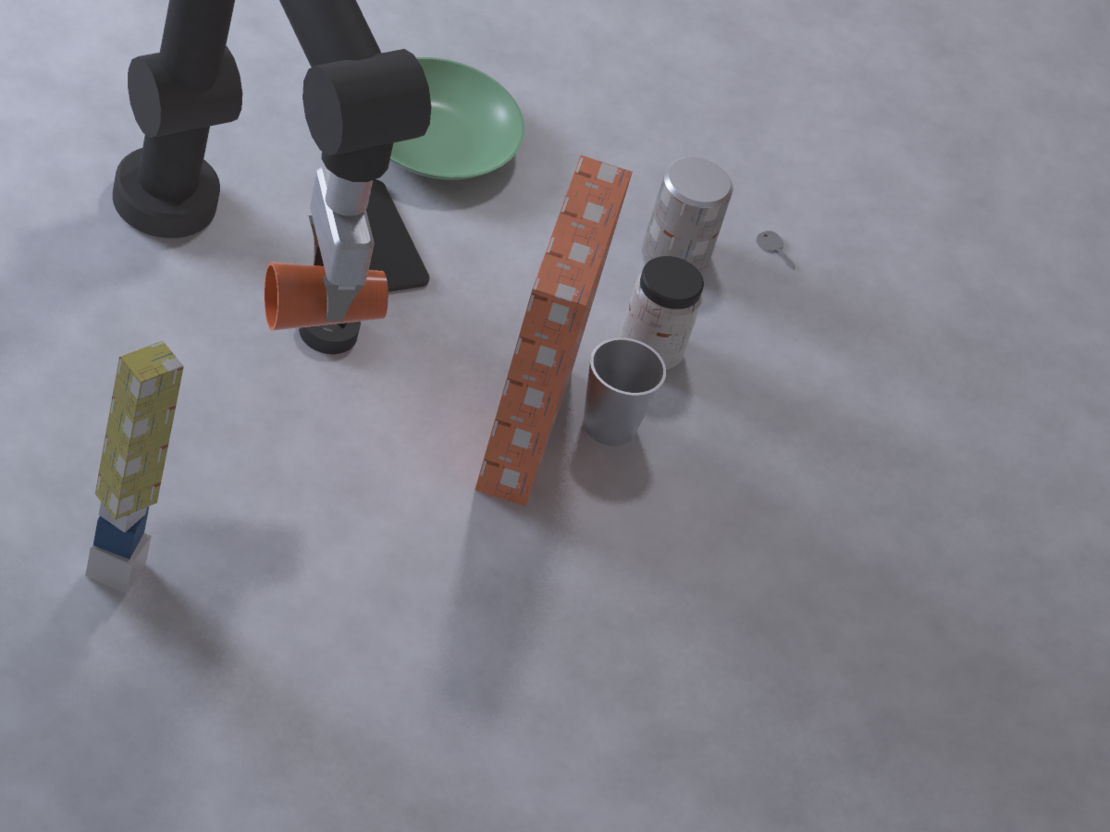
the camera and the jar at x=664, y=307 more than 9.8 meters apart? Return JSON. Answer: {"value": false}
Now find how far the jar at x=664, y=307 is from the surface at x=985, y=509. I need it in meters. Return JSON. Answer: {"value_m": 0.39}
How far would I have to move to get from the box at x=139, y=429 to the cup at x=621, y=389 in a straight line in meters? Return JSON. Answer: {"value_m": 0.62}
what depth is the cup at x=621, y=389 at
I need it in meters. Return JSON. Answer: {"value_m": 3.95}
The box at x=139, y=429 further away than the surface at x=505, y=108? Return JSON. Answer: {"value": false}
